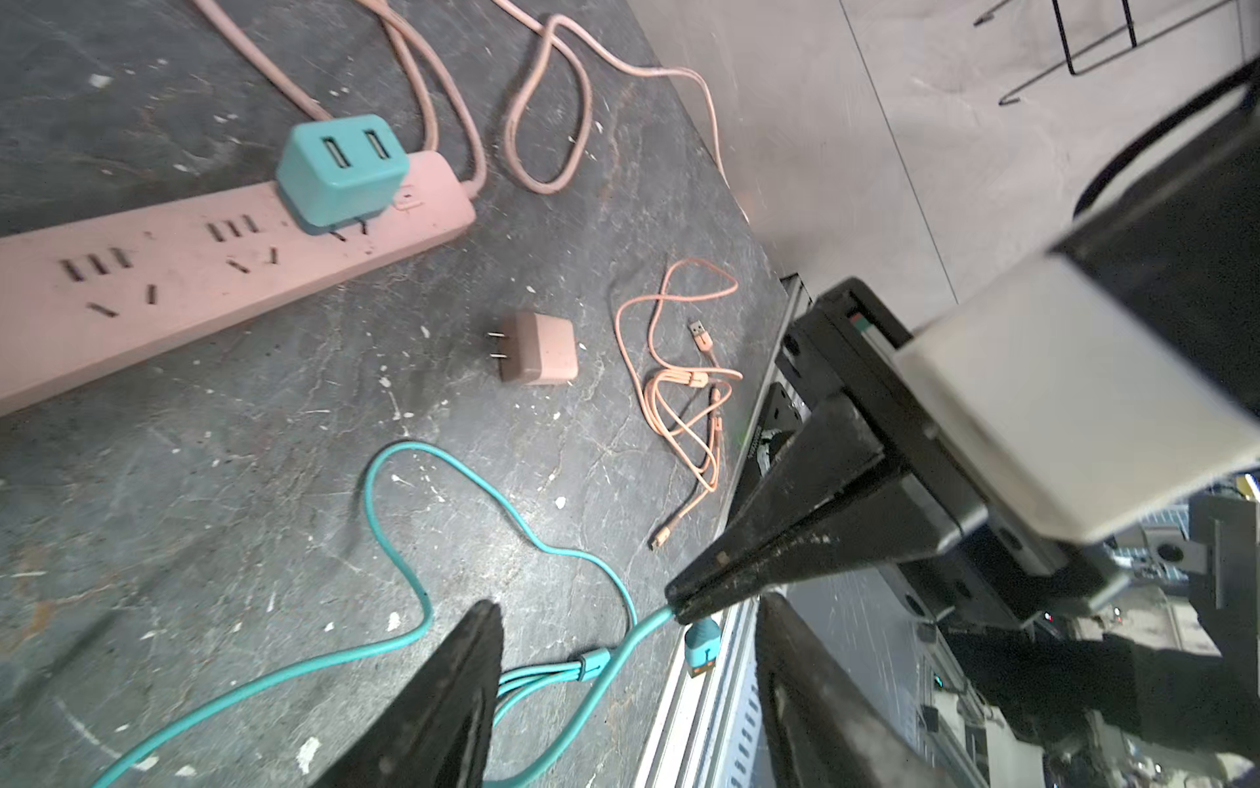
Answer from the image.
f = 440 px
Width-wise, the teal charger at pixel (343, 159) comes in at 5.4 centimetres.
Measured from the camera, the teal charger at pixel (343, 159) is 17.9 centimetres away.
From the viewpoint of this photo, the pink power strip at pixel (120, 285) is 15.8 centimetres away.
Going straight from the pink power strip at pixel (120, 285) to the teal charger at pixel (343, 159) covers 8.7 centimetres.
